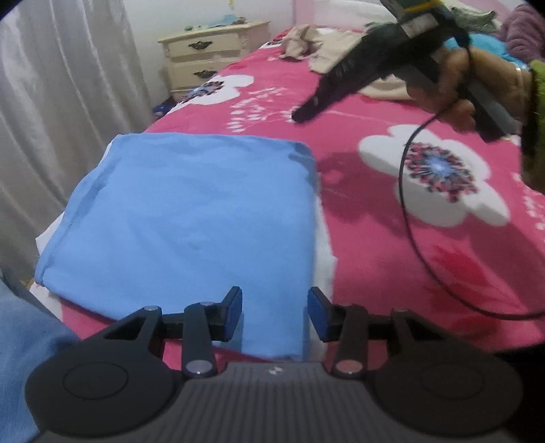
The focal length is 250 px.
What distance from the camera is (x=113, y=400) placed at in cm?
4.0

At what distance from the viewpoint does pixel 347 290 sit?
22.3 centimetres

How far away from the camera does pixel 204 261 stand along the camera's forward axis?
22.1 cm

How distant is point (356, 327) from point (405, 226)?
0.718 feet

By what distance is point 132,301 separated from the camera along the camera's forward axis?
0.192 m

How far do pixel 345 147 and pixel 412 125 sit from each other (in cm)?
17.2

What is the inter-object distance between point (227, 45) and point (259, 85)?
2.819 feet

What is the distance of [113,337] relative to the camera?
0.071 meters

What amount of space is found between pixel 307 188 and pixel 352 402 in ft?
0.829

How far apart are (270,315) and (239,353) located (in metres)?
0.041

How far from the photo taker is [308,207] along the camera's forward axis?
27.0cm

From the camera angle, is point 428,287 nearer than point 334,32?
Yes

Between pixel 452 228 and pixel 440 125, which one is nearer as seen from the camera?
pixel 452 228

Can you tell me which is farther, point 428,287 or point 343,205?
point 343,205

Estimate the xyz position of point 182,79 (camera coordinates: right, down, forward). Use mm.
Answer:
(-563, -906, 1271)

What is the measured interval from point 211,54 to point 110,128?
26.34 inches

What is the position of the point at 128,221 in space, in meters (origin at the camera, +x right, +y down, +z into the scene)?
(-0.153, -0.008, 0.235)

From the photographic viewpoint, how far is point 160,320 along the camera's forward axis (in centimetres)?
8.6

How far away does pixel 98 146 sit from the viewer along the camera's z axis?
1.026 m

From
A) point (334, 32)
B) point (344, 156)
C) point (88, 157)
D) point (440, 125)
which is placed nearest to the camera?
point (344, 156)

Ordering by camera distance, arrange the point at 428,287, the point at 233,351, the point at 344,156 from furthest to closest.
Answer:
the point at 344,156 → the point at 428,287 → the point at 233,351

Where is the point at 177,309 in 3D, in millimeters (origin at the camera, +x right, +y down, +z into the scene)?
(-82, 67, 194)

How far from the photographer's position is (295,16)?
1050 mm
